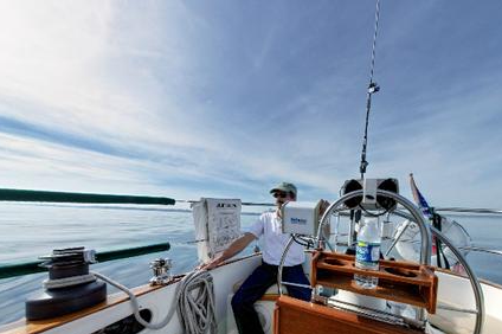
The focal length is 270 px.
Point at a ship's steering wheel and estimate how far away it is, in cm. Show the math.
Position in the image: (423, 248)
Edge pixels: (326, 212), (480, 283)
Span in the image = sqrt((480 - 326)^2 + (283 - 212)^2) = 170 px
Physical span: about 50.0 cm
Depth = focal length * physical span / span in the image = 270 * 50.0 / 170 = 79.4 cm
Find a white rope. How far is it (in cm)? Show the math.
Position in the image: (186, 304)
Edge pixels: (91, 273), (214, 315)
Span in the image = sqrt((214 - 91)^2 + (315 - 273)^2) = 130 px
Physical span: about 68.8 cm
Depth = focal length * physical span / span in the image = 270 * 68.8 / 130 = 142.9 cm
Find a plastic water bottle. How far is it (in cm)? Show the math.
Position in the image: (367, 252)
Edge pixels: (365, 288), (371, 217)
Span in the image = sqrt((371 - 365)^2 + (288 - 217)^2) = 71 px
Physical span: about 20.5 cm
Depth = focal length * physical span / span in the image = 270 * 20.5 / 71 = 78.0 cm
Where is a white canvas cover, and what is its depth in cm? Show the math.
Position in the image: (216, 225)
Edge pixels: (204, 261), (224, 199)
Span in the image = sqrt((224 - 204)^2 + (261 - 199)^2) = 65 px
Physical span: about 47.8 cm
Depth = focal length * physical span / span in the image = 270 * 47.8 / 65 = 198.6 cm
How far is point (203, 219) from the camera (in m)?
1.925
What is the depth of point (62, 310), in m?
0.935
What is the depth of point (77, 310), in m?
0.974
